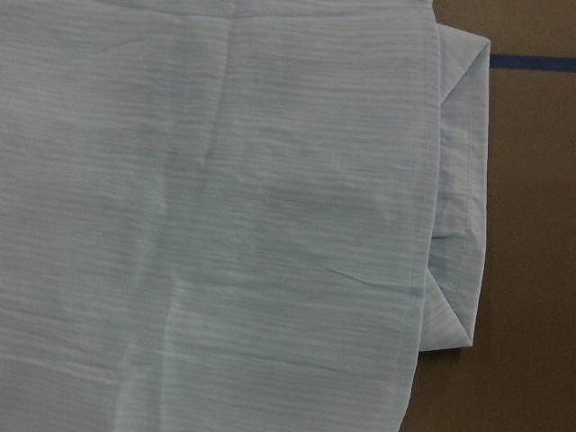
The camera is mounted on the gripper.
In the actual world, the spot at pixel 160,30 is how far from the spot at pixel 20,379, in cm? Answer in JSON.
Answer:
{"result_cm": 25.9}
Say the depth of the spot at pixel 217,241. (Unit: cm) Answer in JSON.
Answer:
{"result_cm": 27.6}
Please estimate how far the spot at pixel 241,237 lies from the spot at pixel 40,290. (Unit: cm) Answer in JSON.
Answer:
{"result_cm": 14.2}
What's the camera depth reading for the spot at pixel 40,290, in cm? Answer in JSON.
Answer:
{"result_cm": 28.2}
